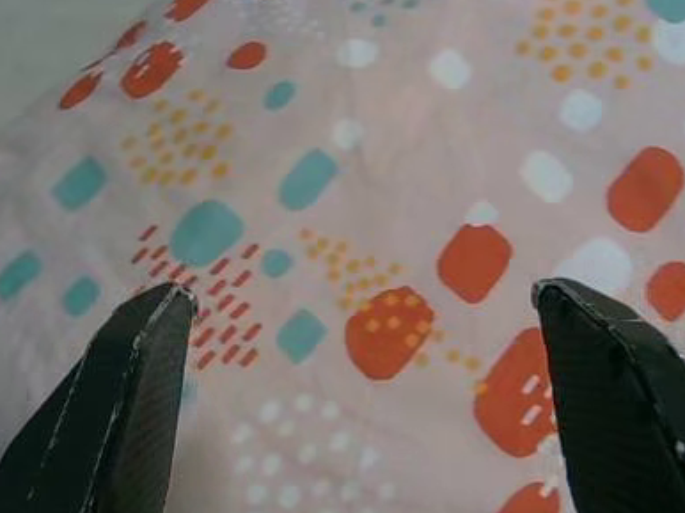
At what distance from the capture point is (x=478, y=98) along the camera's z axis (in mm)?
301

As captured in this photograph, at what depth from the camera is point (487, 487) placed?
0.253 metres

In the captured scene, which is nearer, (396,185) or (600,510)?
(600,510)

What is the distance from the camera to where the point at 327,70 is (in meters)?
0.313

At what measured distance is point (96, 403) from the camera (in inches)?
3.09

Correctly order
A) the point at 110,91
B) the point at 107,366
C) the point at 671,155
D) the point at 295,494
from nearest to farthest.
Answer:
the point at 107,366 < the point at 295,494 < the point at 671,155 < the point at 110,91

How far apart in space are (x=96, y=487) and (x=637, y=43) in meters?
0.300

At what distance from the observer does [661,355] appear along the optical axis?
0.086 metres

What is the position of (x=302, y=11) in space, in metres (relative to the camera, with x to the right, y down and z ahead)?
(-0.019, -0.115, 0.335)

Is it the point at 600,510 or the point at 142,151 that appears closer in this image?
the point at 600,510

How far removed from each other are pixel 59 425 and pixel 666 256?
0.833 feet

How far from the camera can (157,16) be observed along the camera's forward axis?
0.371 metres

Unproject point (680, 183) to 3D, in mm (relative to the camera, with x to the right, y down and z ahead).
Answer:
(132, -29, 286)

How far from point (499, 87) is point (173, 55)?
0.155 metres

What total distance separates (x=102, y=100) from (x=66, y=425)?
29.8cm

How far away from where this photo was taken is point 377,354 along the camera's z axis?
26.8 centimetres

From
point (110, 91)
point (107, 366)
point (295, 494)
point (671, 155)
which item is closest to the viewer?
point (107, 366)

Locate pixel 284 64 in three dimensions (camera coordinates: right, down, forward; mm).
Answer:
(-26, -86, 319)

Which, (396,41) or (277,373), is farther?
(396,41)

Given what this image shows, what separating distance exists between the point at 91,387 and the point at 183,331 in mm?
29

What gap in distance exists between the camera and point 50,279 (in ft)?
0.972

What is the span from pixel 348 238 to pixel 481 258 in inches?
2.02

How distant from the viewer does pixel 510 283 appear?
0.273 metres
